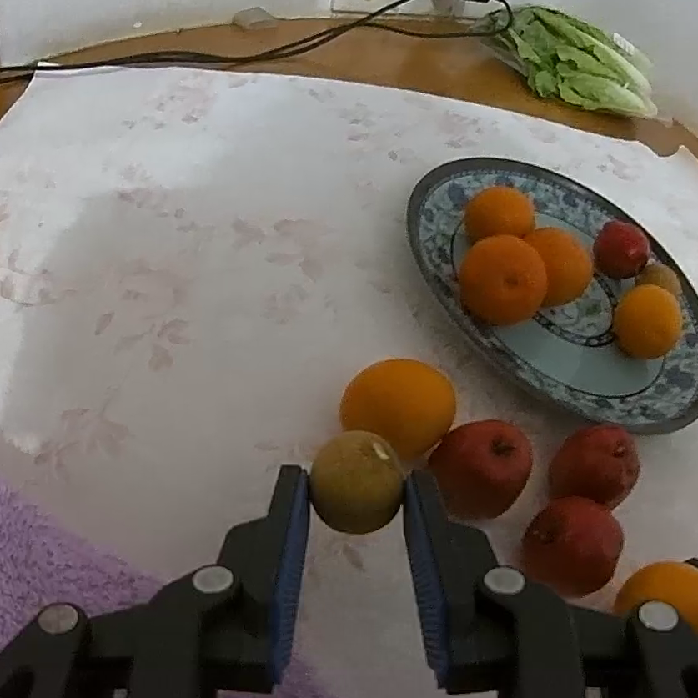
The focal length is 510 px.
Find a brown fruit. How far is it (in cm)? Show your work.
Position in the image: (356, 480)
Edge pixels: (328, 442), (384, 525)
Span in the image = sqrt((384 - 328)^2 + (525 - 442)^2) = 100 px
Real span ≈ 2.4 cm
Depth = focal length * real span / span in the image = 510 * 2.4 / 100 = 12.2 cm
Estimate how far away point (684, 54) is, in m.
0.50
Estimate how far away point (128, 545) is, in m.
0.13
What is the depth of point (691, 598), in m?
0.12
